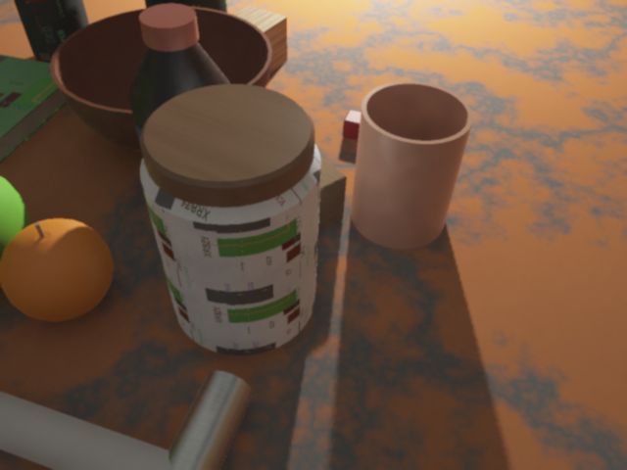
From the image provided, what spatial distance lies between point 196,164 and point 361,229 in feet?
0.589

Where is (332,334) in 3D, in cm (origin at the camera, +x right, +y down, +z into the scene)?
(1.2, 6.1, 33.6)

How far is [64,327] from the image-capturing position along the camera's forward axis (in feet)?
1.096

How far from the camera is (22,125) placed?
456 millimetres

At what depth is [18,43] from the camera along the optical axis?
0.576 meters

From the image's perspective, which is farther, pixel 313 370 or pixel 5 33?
pixel 5 33

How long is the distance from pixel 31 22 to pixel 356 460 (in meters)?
0.467

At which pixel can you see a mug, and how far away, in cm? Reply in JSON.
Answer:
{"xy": [408, 169], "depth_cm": 33.6}

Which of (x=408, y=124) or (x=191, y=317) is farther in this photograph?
(x=408, y=124)

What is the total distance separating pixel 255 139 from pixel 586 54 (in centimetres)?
49.1

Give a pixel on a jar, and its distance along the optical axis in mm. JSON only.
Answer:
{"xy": [235, 213], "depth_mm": 241}

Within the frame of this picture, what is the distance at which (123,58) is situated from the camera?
48.9 cm

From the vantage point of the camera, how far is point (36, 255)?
0.988ft

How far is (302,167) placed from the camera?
9.73 inches

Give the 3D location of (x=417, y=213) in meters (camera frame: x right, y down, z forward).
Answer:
(0.069, -0.014, 0.362)

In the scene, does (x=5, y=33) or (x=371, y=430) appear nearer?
(x=371, y=430)

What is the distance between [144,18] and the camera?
29.4 cm

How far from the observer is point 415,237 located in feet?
1.243

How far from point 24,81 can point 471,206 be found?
1.318ft
